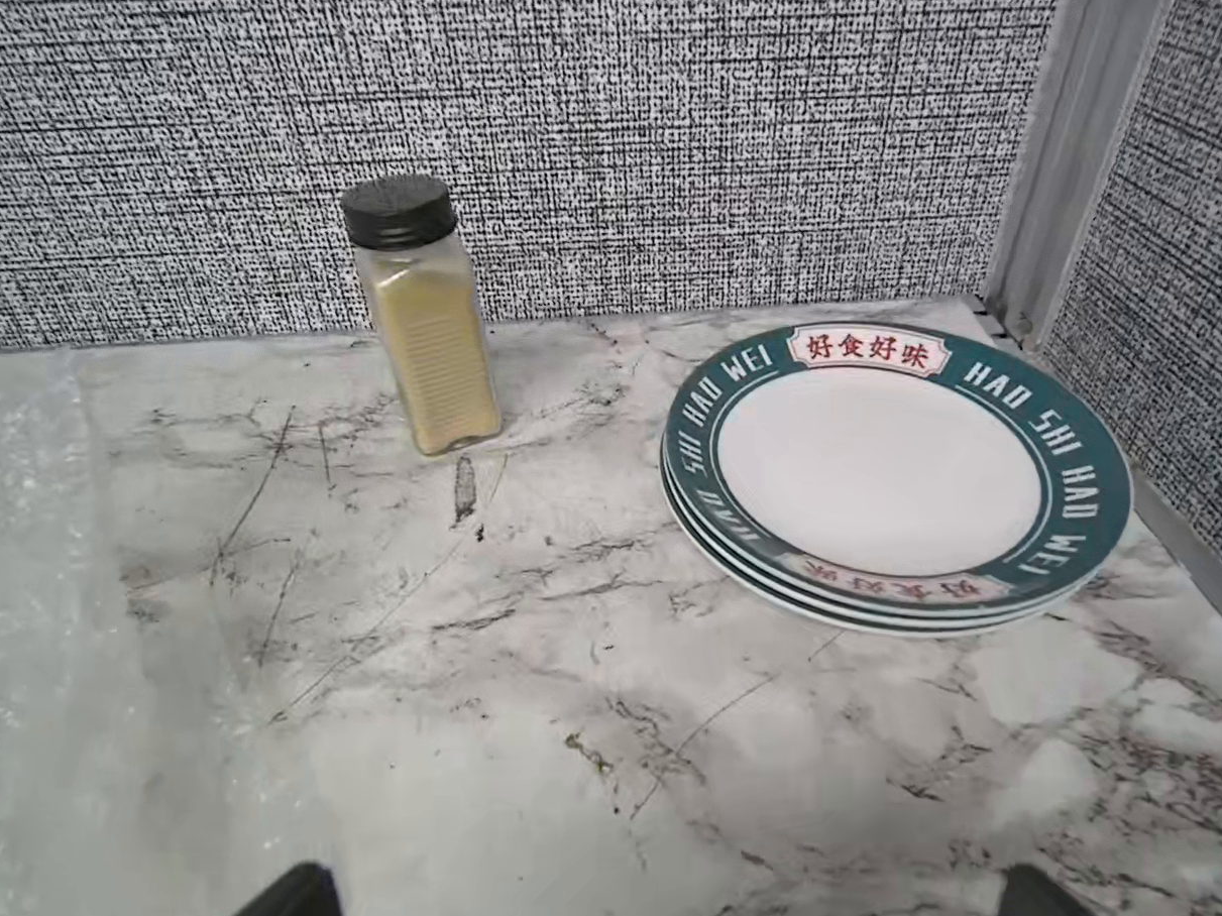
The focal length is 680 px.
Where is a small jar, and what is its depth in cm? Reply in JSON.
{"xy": [413, 263], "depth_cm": 27.4}
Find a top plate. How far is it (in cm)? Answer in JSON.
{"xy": [884, 457], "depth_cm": 31.4}
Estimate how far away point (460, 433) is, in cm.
32.7
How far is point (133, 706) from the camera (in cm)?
23.6
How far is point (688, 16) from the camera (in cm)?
37.7
